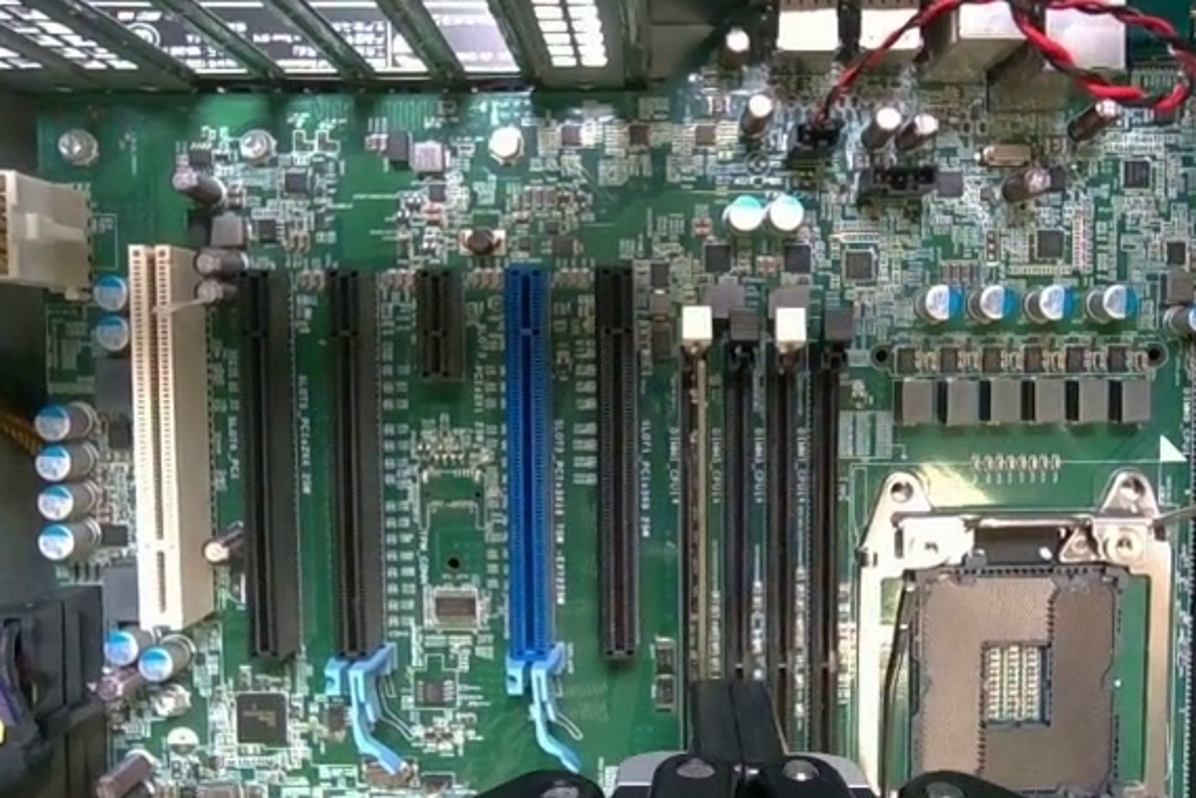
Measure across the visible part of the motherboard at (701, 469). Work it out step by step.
True size ~ 26.9 cm
Edges: (55, 495), (1194, 450)
Size in the image = sqrt((1194 - 55)**2 + (495 - 450)**2) = 1140 px
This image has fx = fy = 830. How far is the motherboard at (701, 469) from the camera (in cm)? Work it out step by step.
Depth = focal length * true size / size in the image = 830 * 26.9 / 1140 = 19.6 cm
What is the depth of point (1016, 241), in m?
0.20
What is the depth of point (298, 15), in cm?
15.5
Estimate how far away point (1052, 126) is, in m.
0.20
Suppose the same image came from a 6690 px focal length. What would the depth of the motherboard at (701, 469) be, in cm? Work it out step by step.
Depth = focal length * true size / size in the image = 6690 * 26.9 / 1140 = 157.9 cm
